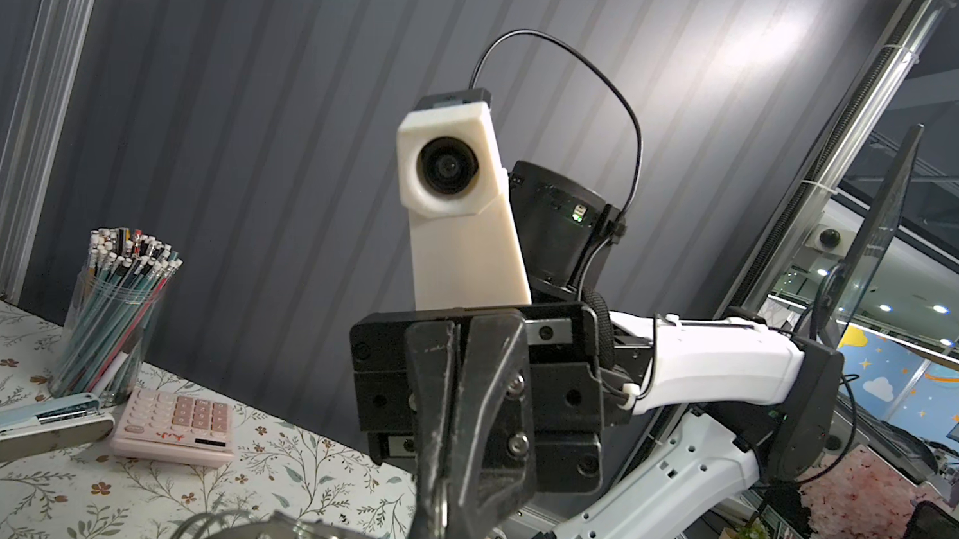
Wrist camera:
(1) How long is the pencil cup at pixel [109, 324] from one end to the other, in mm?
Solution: About 126 mm.
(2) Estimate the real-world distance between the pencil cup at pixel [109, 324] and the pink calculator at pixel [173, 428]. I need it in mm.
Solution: 131 mm
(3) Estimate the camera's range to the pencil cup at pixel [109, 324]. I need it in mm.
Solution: About 484 mm from the camera.
